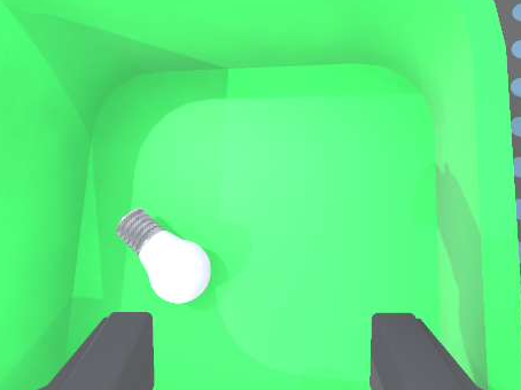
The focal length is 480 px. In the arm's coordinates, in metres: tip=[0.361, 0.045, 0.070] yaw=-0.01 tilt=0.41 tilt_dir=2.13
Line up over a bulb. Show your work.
Bulb: at (165, 257)
Going straight down, the gripper lands at: (308, 310)
Gap right in the image ~ -0.047 m
Gap up in the image ~ 0.020 m
Image right, in the arm's axes = (cos(yaw), sin(yaw)) = (cos(-0.01), sin(-0.01)) = (1.000, -0.010)
Image up, in the arm's axes = (-sin(yaw), cos(yaw)) = (0.010, 1.000)
Move = gap right * image right + gap up * image up = -0.047 * (1.000, -0.010) + 0.020 * (0.010, 1.000) = (-0.047, 0.020) m
Goal = tip + move = (0.361, 0.045) + (-0.047, 0.020) = (0.314, 0.065) m
Length of the move = sqrt((-0.047)**2 + 0.020**2) = 0.051 m
Lined up before moving (within 0.02 m)? 0.051 >= 0.02, so no
